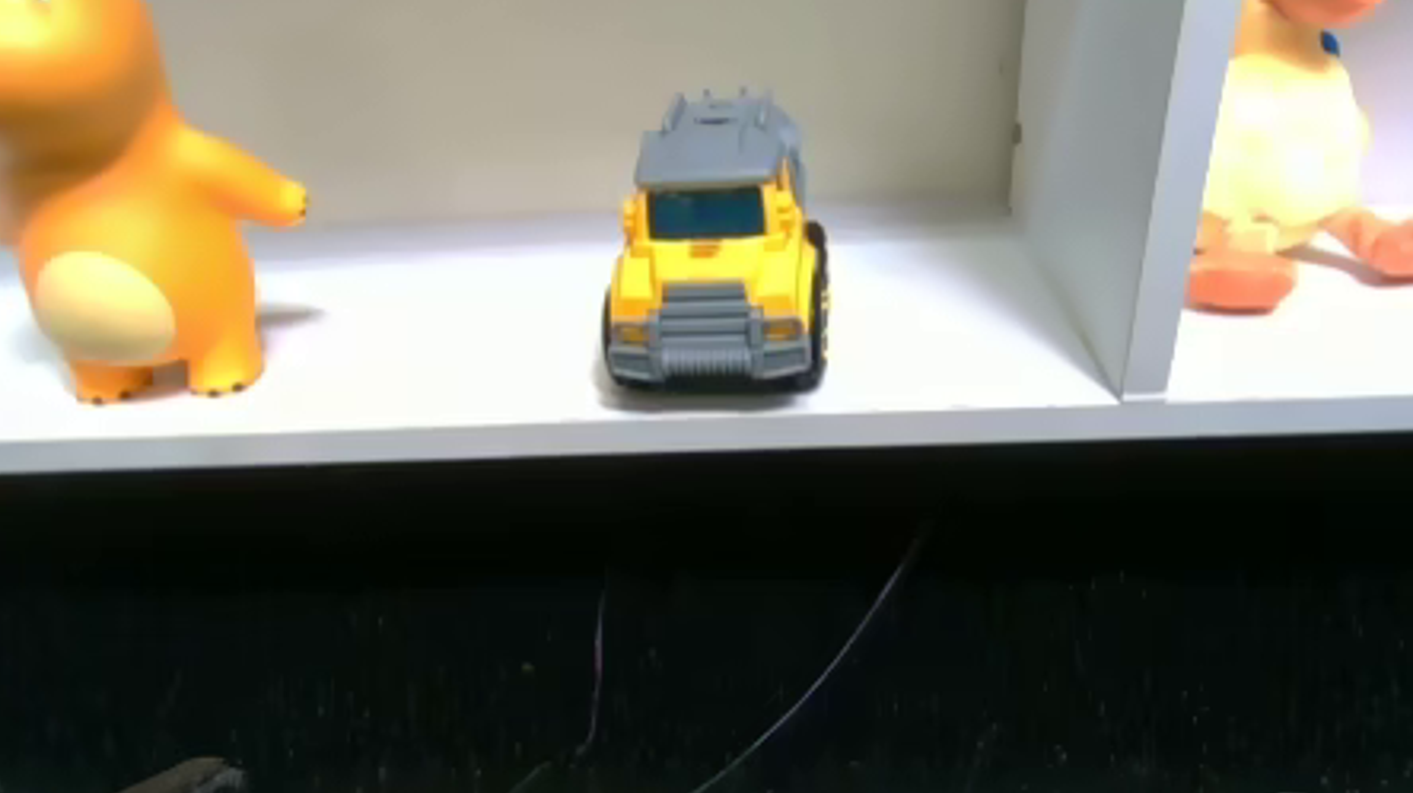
> Taking the yellow truck near 717,297 as the fixed target, in which direction, right or left, must the pale belly near 100,304 travel within the frame?
right
> Does the pale belly near 100,304 stay within the width that fits between gripper fingers opened to 3.1 centimeters? Write 1 for yes and 0 for no.
0
